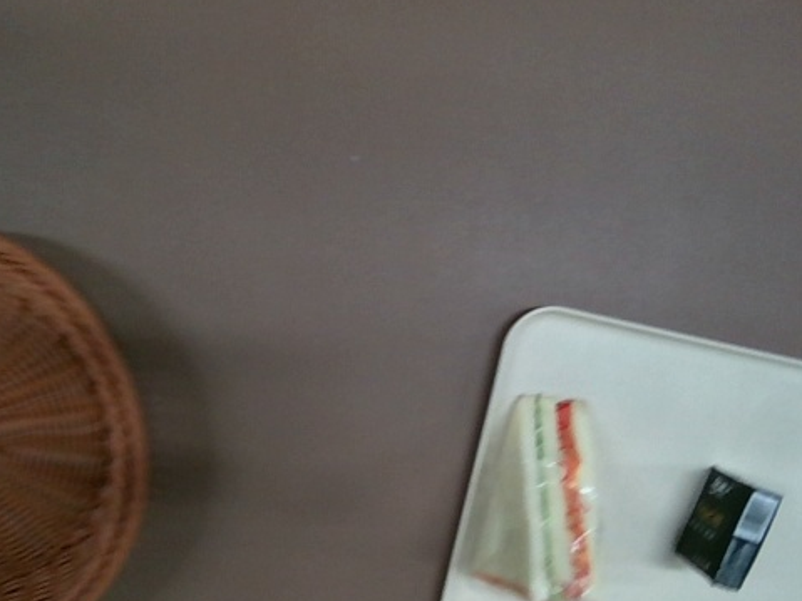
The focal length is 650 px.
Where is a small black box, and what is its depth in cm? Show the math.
Pixel: (725, 531)
Edge pixels: (705, 573), (747, 484)
Span in the image = sqrt((747 - 705)^2 + (573 - 484)^2) = 98 px
Actual span: about 6.8 cm
Depth = focal length * actual span / span in the image = 650 * 6.8 / 98 = 45.1 cm
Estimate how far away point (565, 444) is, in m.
0.44
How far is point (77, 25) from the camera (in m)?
0.41
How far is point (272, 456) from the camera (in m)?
0.46
